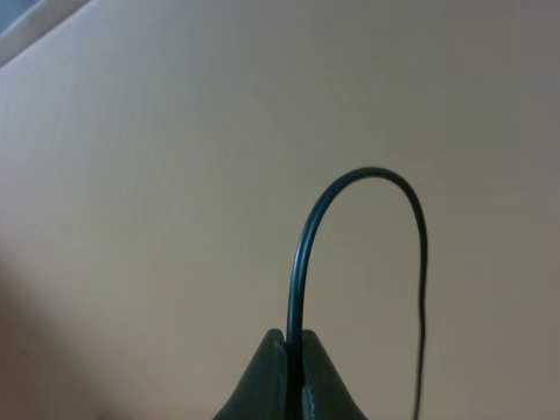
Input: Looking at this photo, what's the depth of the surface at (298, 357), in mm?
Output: 80 mm
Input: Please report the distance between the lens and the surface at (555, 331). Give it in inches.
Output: 16.8 in
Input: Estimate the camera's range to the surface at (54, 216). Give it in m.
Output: 0.657 m
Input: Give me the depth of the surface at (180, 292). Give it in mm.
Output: 633 mm
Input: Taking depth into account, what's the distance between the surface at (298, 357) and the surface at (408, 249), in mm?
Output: 400 mm
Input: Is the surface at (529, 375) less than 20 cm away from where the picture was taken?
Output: Nope
